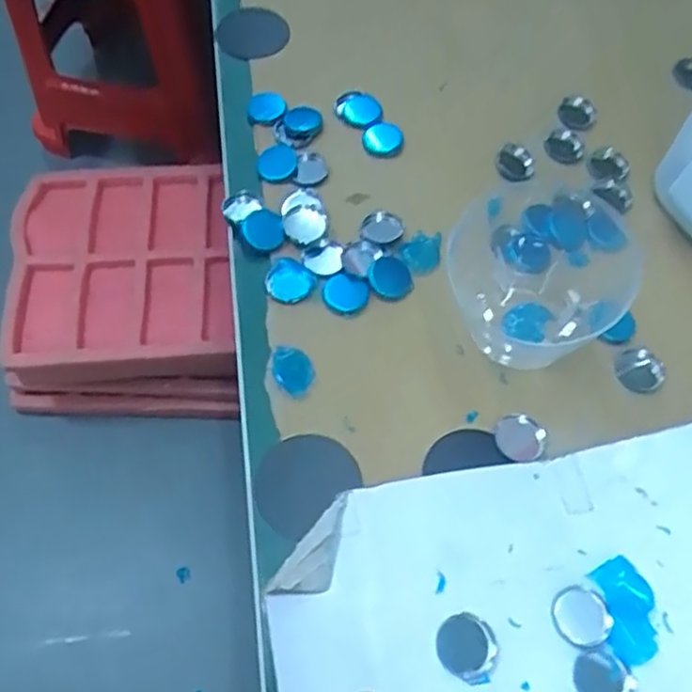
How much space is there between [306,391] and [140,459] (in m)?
0.84

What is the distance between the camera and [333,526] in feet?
0.77

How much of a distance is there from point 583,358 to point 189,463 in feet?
2.67

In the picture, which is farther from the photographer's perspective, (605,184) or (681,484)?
(605,184)

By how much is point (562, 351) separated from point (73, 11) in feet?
3.63

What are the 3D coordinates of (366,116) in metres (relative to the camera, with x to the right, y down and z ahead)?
(0.010, -0.108, 0.331)

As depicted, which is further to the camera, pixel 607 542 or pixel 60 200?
pixel 60 200

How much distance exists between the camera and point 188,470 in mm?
1011

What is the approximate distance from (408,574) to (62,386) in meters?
0.84

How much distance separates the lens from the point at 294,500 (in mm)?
247

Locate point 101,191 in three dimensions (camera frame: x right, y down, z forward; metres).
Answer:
(-0.351, -0.221, 1.008)

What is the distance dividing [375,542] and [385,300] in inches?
4.00

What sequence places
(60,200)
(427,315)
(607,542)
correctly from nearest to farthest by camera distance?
(607,542) < (427,315) < (60,200)

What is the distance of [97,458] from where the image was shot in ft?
3.44

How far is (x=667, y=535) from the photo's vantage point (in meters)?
0.25

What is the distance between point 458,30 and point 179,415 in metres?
0.73

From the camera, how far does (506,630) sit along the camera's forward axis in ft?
0.75

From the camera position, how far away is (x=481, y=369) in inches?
10.98

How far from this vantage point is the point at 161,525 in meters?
1.02

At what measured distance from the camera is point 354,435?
26.2cm

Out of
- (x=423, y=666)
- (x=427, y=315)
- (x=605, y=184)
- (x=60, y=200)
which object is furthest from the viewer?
(x=60, y=200)

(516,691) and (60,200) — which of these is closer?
(516,691)

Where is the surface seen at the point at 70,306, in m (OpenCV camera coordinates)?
(-0.365, -0.052, 0.932)
